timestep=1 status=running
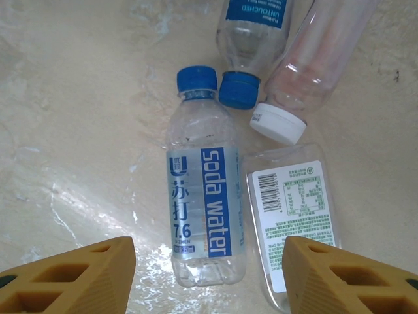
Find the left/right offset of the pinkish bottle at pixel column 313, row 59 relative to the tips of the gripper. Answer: 2.7 inches to the right.
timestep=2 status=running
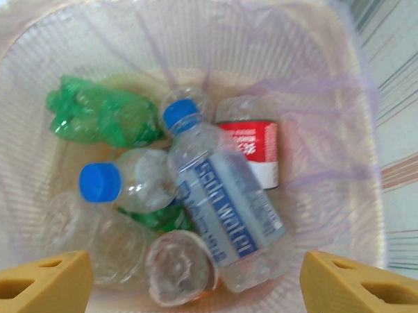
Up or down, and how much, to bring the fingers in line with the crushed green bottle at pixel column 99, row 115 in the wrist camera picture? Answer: 0.1 inches up.
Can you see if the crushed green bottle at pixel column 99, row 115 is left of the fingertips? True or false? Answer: True.
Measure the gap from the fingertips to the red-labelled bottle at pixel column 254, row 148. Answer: 6.4 inches.
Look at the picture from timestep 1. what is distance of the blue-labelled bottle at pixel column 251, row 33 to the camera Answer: 7.1 inches.
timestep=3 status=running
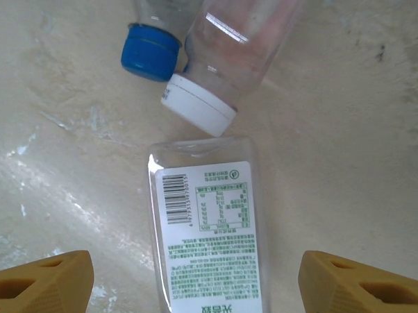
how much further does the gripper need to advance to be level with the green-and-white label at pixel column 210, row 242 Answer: 1.9 inches.
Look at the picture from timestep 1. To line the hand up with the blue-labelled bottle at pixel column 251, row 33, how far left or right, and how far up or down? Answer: 1.1 inches to the right and 2.7 inches up.
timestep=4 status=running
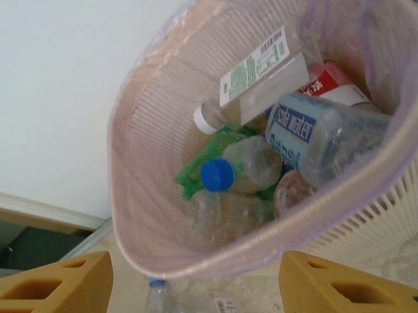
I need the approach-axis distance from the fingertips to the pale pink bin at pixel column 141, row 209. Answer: 5.9 inches.
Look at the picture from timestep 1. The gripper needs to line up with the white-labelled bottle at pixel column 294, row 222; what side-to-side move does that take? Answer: 2.5 inches to the right.
